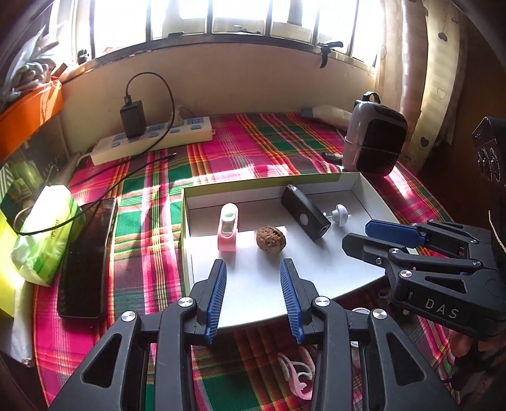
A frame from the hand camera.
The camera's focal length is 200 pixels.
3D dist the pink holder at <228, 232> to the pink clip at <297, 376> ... 0.142 meters
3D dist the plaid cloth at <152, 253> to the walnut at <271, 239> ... 0.125 meters
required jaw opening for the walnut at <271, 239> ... 0.030 meters
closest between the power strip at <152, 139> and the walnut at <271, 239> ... The walnut
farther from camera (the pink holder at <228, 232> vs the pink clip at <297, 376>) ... The pink holder
